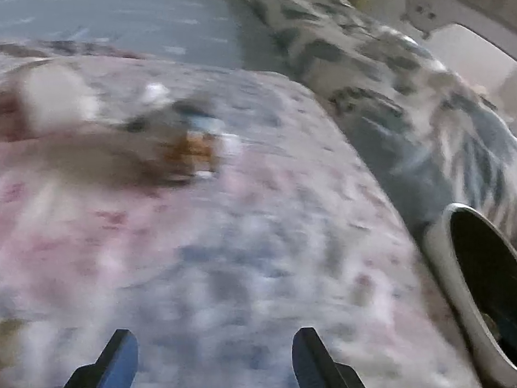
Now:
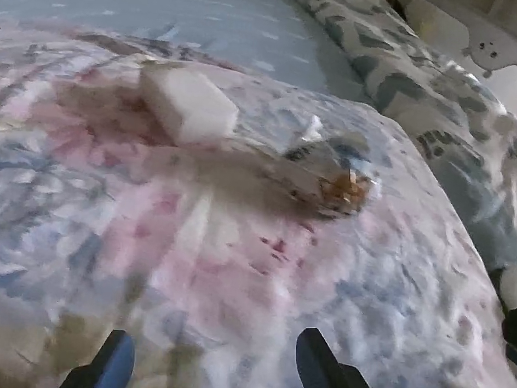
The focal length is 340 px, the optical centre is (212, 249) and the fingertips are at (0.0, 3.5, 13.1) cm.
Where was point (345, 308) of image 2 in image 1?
[187, 274]
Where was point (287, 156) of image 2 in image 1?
[128, 128]
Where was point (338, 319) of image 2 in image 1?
[178, 286]
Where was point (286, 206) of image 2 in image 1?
[137, 178]
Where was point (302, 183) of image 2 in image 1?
[141, 151]
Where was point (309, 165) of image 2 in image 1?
[149, 132]
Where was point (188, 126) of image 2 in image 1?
[42, 117]
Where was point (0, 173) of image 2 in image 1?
out of view
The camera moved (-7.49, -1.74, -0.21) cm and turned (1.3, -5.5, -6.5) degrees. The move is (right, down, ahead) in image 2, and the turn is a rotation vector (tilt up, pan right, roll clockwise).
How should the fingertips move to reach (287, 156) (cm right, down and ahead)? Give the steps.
Same point in image 1: (128, 128)
Lens distortion: too large to triangulate
Depth ~ 21.2 cm
Right of the camera ~ 4.9 cm
Down from the camera ~ -6.0 cm
Offset = (right, down, depth) - fingertips = (4.9, -6.0, 21.2) - (0.0, 3.5, 13.1) = (4.9, -9.5, 8.1) cm
If I closed now, would that point be between the fingertips? no
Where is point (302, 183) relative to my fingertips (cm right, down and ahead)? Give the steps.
Same point in image 1: (141, 151)
Lens distortion: small
Without the rotation = (141, 151) rotated by (-1.3, 5.5, 6.5) degrees = (186, 155)
Disparity in x = 186 - 302 = -116 px
Pixels from centre = 186 - 212 = -26 px
Depth = (focal length * move right - pixels from centre * move ahead) / disparity = (340 * (-7.49) - (-26) * (-0.21)) / (-116) = (-2546.6 - 5.46) / (-116) = -2552.06 / (-116) = 22.0 cm
Right of the camera ~ 6.1 cm
Down from the camera ~ -4.4 cm
Offset = (right, down, depth) - fingertips = (6.1, -4.4, 22.0) - (0.0, 3.5, 13.1) = (6.1, -7.9, 8.9) cm
If I closed now, would that point be between the fingertips? no
